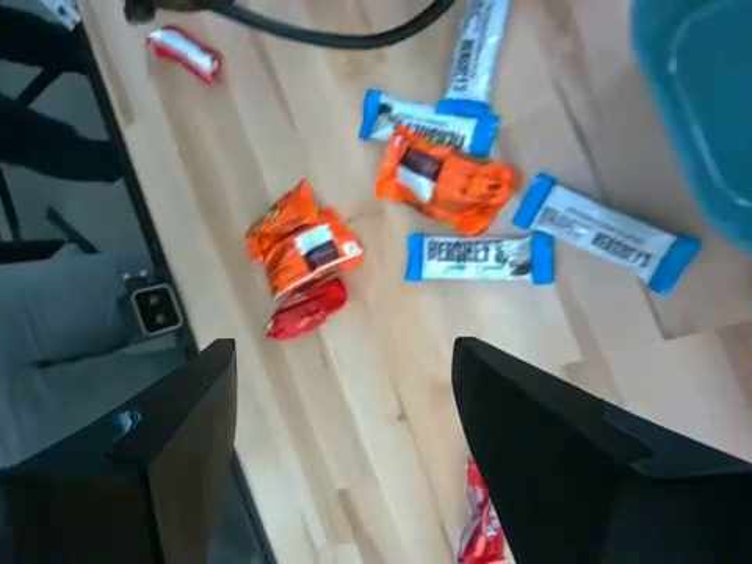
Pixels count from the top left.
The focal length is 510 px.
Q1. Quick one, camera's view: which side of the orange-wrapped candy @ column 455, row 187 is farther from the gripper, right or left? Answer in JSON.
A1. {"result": "right"}

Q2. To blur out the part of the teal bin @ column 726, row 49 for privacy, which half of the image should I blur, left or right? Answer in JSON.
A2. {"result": "right"}

